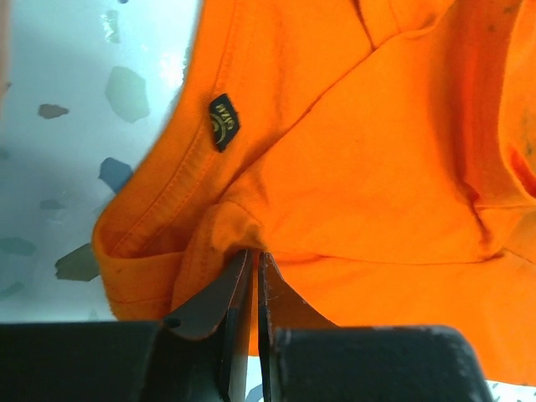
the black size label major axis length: 1.8 centimetres.
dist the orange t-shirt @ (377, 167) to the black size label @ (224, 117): 8.6 centimetres.
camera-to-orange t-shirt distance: 16.7 centimetres.
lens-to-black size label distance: 12.1 centimetres.
